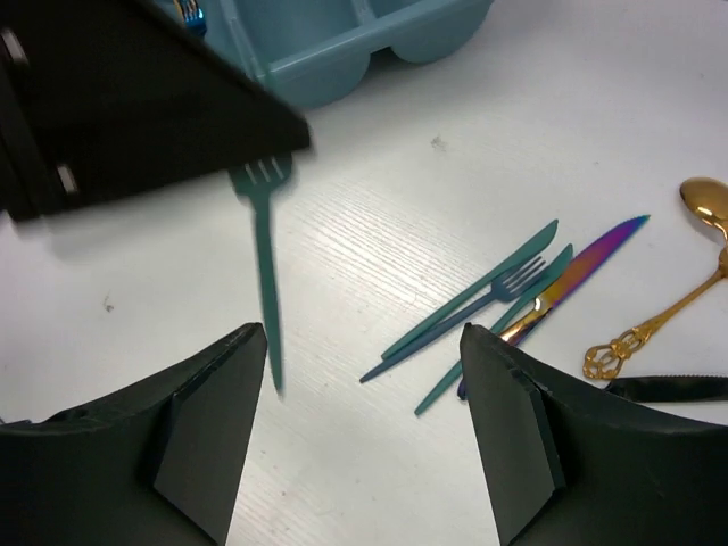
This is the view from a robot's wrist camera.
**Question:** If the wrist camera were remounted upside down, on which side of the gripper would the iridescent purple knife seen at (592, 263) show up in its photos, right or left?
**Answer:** left

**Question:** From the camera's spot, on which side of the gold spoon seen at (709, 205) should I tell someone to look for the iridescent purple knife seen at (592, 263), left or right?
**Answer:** left

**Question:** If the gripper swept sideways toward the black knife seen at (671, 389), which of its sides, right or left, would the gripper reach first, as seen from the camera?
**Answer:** left

